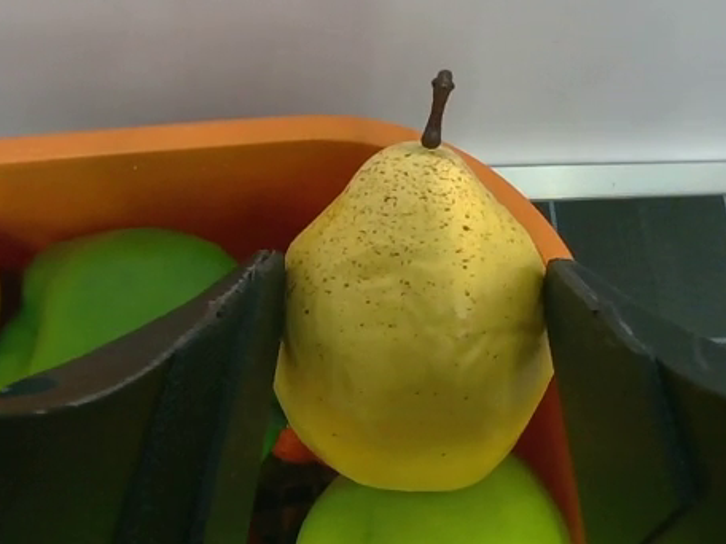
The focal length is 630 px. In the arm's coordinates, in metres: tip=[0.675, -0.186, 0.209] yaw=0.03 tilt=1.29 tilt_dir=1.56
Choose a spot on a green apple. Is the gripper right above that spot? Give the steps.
Green apple: pixel (500, 524)
Where the gripper would land: (415, 270)
Error right in the image ≈ 0.024 m
Error up in the image ≈ -0.056 m
Image right, in the arm's axes = (cos(yaw), sin(yaw)) = (cos(0.03), sin(0.03)) = (1.000, 0.030)
Image up, in the arm's axes = (-sin(yaw), cos(yaw)) = (-0.030, 1.000)
Move = error right × image right + error up × image up = 0.024 × (1.000, 0.030) + (-0.056) × (-0.030, 1.000) = (0.026, -0.055) m
New position = tip + move = (0.675, -0.186) + (0.026, -0.055) = (0.701, -0.241) m
Distance to move = √(0.026² + (-0.055)²) = 0.061 m
Lined up (within 0.02 m)? 0.061 ≥ 0.02, so no
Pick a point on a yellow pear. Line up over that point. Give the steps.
Yellow pear: pixel (416, 365)
Where the gripper would land: (415, 270)
Error right in the image ≈ -0.002 m
Error up in the image ≈ -0.025 m
Image right, in the arm's axes = (cos(yaw), sin(yaw)) = (cos(0.03), sin(0.03)) = (1.000, 0.030)
Image up, in the arm's axes = (-sin(yaw), cos(yaw)) = (-0.030, 1.000)
Move = error right × image right + error up × image up = -0.002 × (1.000, 0.030) + (-0.025) × (-0.030, 1.000) = (-0.001, -0.025) m
New position = tip + move = (0.675, -0.186) + (-0.001, -0.025) = (0.674, -0.211) m
Distance to move = √((-0.001)² + (-0.025)²) = 0.025 m
Lined up before moving (within 0.02 m)? 0.025 ≥ 0.02, so no
